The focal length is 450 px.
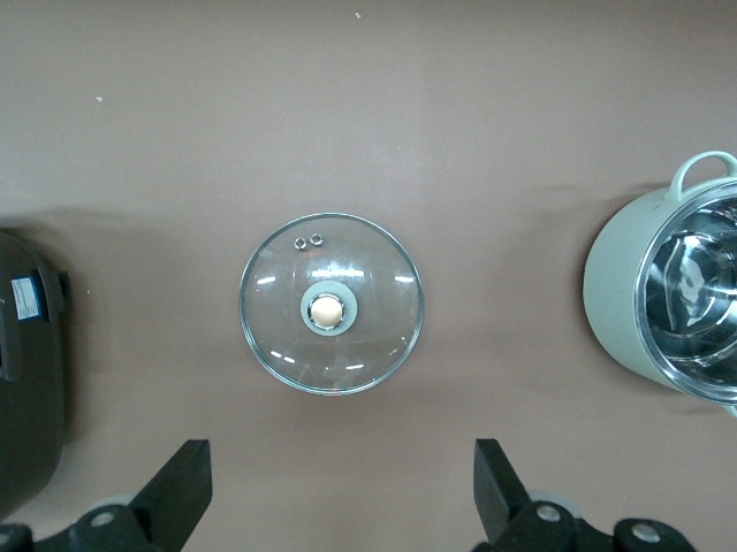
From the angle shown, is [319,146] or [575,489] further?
[575,489]

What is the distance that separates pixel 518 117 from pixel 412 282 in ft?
0.817

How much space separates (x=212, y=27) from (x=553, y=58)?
0.428 meters

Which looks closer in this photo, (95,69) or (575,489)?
(95,69)

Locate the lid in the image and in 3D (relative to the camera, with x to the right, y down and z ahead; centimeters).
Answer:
(328,311), at (-5.1, 3.5, 52.4)

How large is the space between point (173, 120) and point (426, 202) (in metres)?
0.337

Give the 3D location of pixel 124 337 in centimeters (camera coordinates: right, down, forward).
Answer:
(-32.5, 7.5, 58.4)

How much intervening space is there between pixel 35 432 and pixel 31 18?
19.54 inches

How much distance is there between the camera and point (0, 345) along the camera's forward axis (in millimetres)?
436

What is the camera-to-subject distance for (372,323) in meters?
0.586

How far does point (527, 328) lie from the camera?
590 millimetres

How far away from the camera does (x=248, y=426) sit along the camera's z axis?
59.6 cm

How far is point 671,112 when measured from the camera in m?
0.566

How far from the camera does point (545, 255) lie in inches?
22.88

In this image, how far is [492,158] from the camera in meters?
0.569

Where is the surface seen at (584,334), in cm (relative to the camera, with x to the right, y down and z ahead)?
(28.2, 7.1, 59.1)

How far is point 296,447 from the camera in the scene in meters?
0.600
